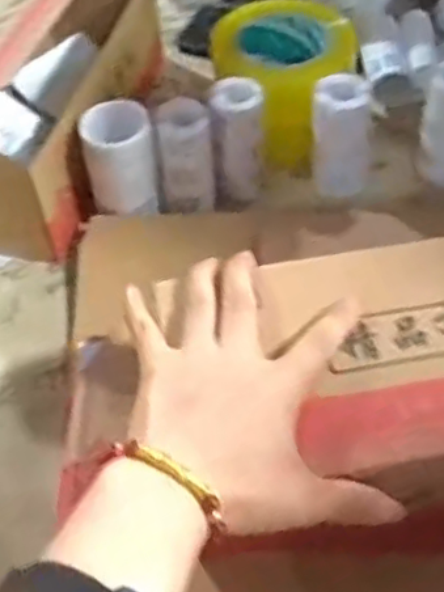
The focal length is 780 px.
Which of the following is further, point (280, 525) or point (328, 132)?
point (328, 132)

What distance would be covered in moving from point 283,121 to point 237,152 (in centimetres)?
8.1

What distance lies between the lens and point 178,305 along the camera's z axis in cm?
43.3

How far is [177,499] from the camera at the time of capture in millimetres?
337

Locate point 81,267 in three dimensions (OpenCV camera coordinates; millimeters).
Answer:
(-114, -23, 635)

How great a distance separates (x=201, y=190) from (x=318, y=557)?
311 millimetres

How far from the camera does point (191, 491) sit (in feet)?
1.106

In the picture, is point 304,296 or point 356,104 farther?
point 356,104

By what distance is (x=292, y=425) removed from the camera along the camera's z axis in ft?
1.266

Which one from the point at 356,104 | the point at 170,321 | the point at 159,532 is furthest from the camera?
the point at 356,104

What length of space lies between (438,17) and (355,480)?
62.3 centimetres

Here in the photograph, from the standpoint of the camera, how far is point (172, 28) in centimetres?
87.8

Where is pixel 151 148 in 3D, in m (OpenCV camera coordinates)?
(-0.057, -0.119, 0.625)

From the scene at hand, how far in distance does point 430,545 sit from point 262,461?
0.529 feet

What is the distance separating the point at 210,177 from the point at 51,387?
223 millimetres

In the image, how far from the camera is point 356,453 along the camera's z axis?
1.301ft

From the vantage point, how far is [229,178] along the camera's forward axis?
0.662 meters

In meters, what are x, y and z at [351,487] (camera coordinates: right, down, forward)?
(0.061, 0.090, 0.378)

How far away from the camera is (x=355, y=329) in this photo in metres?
0.435

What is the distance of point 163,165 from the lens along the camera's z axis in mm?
638

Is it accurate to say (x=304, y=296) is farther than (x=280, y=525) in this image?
Yes

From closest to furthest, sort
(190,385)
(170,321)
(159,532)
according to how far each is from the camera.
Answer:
(159,532) < (190,385) < (170,321)

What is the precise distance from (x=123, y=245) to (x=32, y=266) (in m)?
0.082
